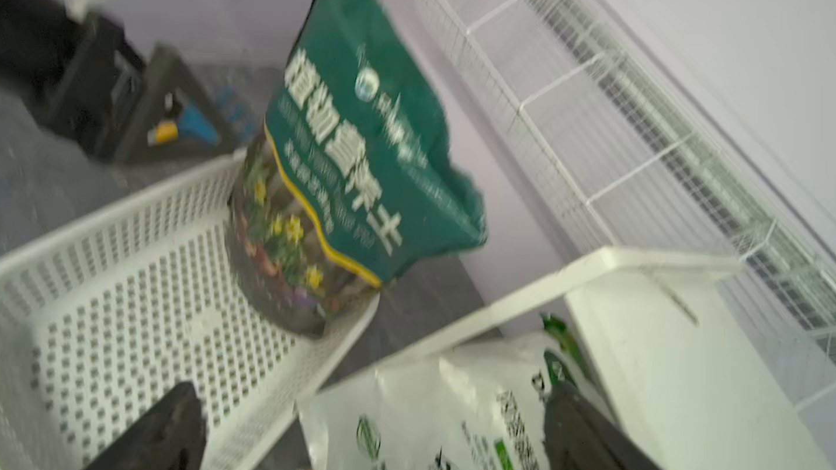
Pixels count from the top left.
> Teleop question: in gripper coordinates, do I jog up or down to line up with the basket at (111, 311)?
The gripper should go down.
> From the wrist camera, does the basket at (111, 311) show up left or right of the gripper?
Left.
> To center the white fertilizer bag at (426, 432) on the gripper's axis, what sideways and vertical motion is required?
Move 2 inches right and 8 inches down.
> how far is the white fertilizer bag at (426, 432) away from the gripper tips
The gap is 9 inches.
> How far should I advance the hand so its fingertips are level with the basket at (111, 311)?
It's 9 inches.
